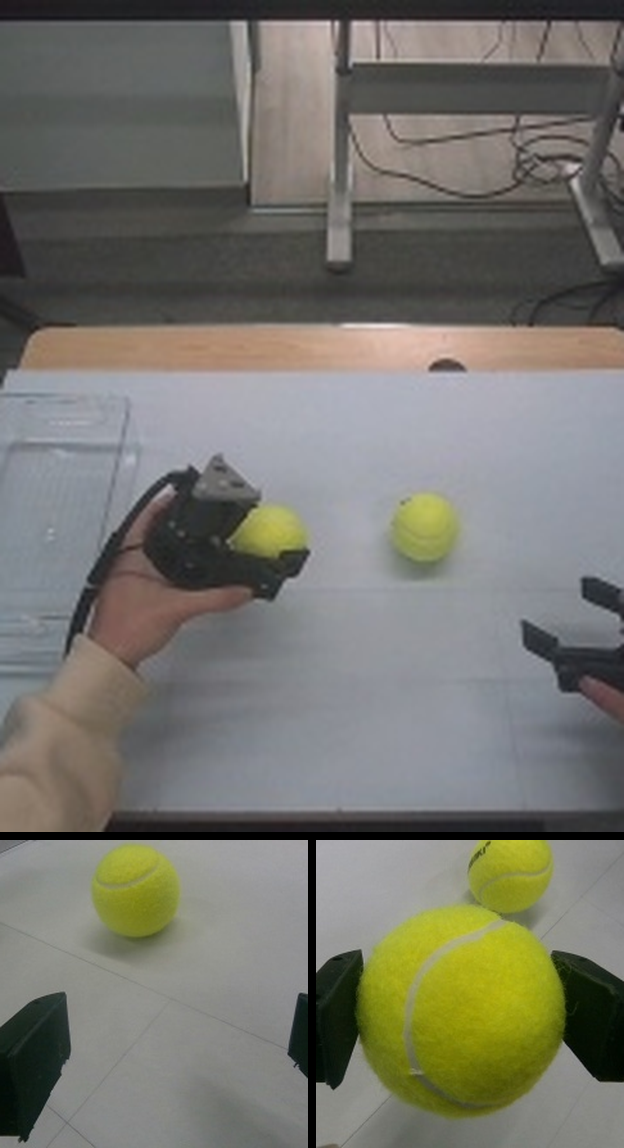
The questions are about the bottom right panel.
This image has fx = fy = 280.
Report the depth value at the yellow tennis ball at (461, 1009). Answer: Around 7.5cm.
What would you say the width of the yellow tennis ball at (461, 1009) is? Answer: Around 6.7cm.
